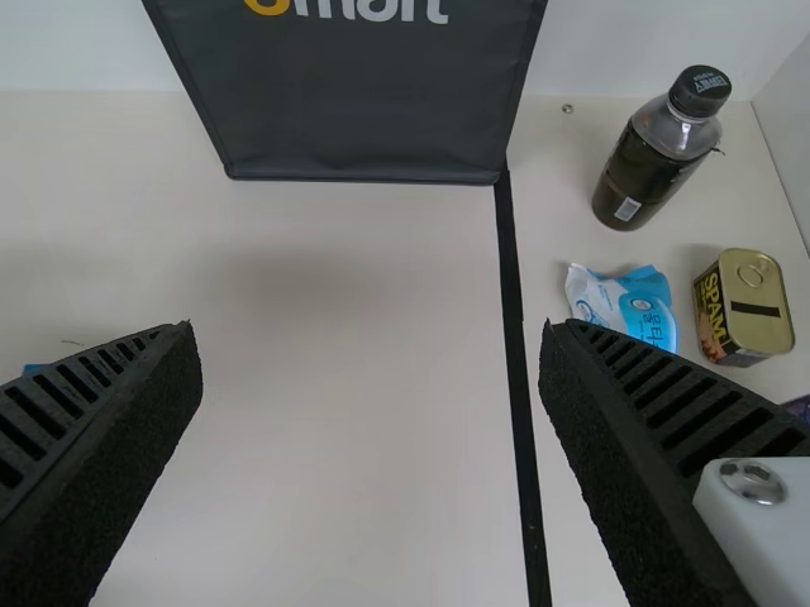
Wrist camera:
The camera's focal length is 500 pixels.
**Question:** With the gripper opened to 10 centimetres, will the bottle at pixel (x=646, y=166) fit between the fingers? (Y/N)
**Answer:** Y

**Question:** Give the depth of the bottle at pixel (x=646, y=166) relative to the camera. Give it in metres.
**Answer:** 0.443 metres

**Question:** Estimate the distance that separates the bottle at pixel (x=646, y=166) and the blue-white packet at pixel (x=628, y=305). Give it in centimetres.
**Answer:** 12.8 centimetres

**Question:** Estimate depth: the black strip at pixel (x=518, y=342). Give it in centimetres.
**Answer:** 47.0 centimetres

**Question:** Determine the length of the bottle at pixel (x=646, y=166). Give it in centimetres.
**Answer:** 17.0 centimetres

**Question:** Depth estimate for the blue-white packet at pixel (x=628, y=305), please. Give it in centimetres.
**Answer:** 42.9 centimetres

